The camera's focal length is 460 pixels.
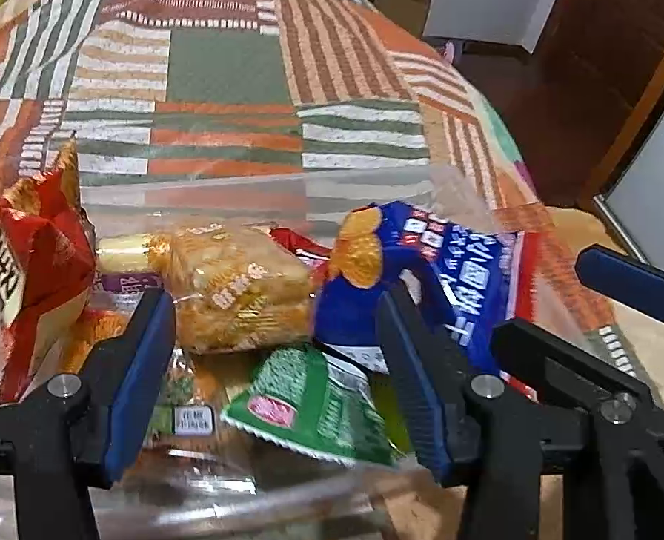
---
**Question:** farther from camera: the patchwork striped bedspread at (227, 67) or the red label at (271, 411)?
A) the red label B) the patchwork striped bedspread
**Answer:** B) the patchwork striped bedspread

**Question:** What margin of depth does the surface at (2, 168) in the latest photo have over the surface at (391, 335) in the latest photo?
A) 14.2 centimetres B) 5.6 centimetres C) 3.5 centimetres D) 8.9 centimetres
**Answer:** A) 14.2 centimetres

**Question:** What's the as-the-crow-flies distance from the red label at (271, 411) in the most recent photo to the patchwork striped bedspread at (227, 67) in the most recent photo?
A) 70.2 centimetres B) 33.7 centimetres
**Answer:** B) 33.7 centimetres

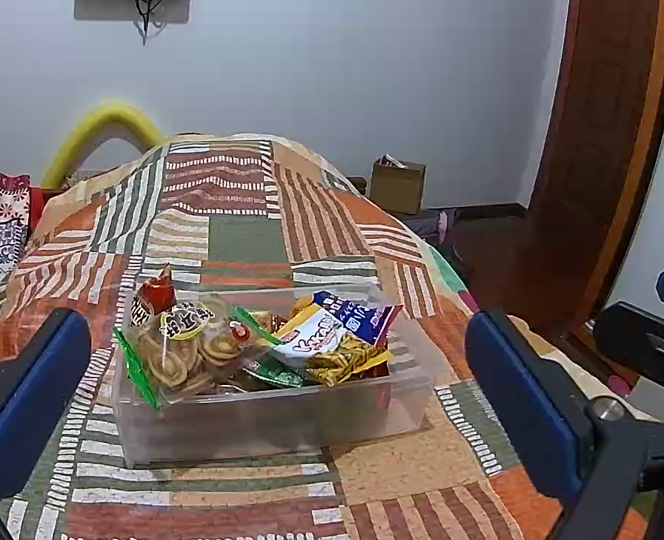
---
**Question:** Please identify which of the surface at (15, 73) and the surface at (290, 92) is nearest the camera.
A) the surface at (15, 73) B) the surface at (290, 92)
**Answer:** A) the surface at (15, 73)

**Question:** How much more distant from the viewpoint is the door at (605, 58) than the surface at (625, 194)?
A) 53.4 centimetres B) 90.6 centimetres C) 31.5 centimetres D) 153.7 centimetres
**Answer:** A) 53.4 centimetres

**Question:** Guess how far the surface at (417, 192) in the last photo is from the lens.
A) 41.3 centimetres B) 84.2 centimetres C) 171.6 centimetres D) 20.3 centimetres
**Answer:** C) 171.6 centimetres

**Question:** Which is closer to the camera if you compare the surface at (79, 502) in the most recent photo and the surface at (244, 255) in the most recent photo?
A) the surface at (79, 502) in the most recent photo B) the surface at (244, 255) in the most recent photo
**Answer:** A) the surface at (79, 502) in the most recent photo

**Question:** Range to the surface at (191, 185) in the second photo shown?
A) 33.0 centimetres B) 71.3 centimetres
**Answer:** B) 71.3 centimetres

